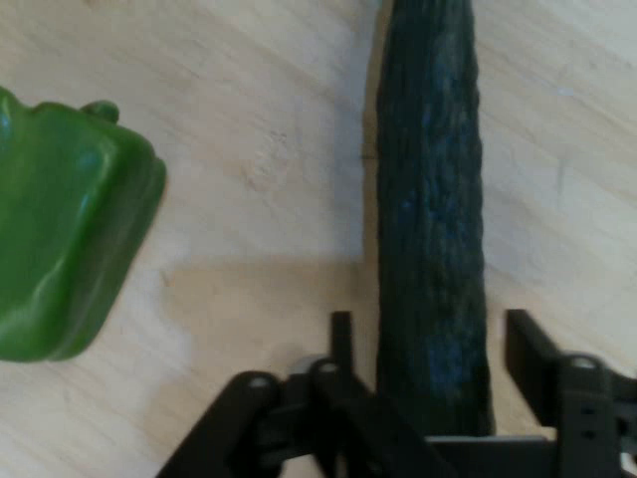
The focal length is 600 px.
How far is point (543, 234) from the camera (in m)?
0.218
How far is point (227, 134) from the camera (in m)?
0.223
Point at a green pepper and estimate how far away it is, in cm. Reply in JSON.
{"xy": [61, 229], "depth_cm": 17.4}
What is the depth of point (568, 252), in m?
0.218
